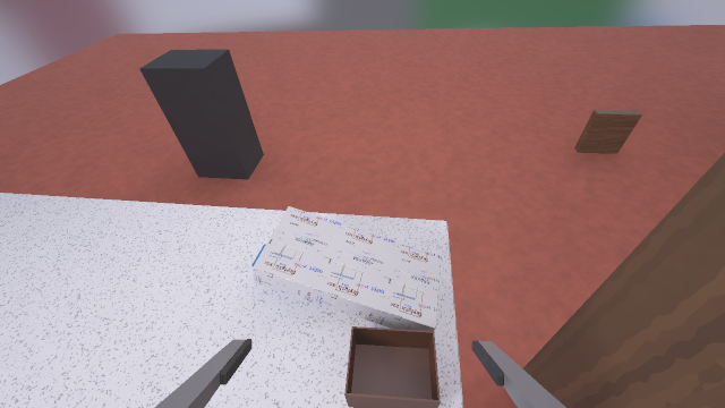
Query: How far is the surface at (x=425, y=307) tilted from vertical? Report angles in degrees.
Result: 75 degrees
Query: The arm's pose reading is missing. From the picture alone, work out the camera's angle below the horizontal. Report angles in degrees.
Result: 44 degrees
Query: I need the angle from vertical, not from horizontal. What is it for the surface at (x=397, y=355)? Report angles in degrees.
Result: 90 degrees
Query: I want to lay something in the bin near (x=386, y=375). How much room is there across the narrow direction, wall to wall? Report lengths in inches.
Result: 2.7in
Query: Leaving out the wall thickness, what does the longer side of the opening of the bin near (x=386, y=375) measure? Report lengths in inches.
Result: 3.8in
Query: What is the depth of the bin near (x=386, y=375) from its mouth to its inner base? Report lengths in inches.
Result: 2.0in
